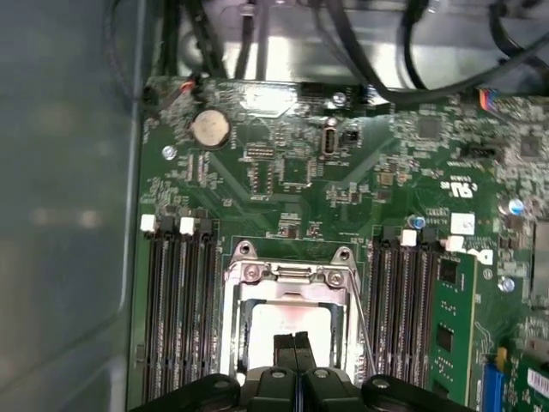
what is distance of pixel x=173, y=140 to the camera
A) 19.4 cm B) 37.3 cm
A

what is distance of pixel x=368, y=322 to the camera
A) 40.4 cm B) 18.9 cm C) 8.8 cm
B

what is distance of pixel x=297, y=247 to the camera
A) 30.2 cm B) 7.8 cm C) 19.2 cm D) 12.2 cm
C

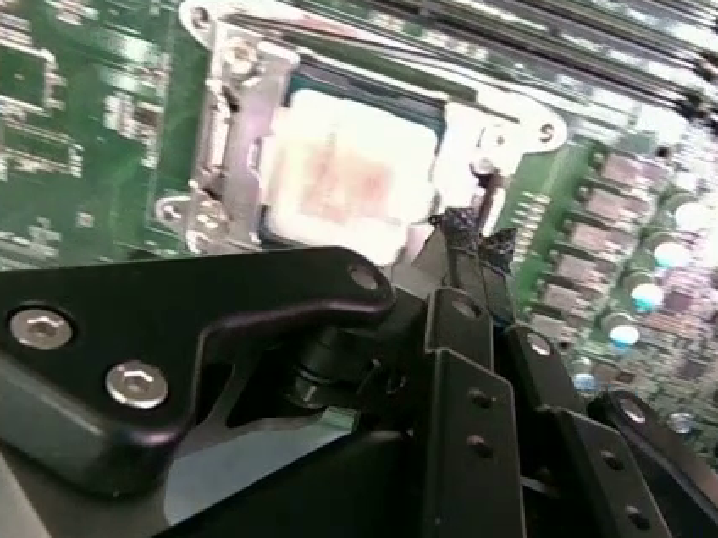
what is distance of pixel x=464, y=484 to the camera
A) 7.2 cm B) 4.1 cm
A

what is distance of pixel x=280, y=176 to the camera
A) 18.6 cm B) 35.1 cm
A

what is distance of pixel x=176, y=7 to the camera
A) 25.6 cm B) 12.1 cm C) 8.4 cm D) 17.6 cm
D

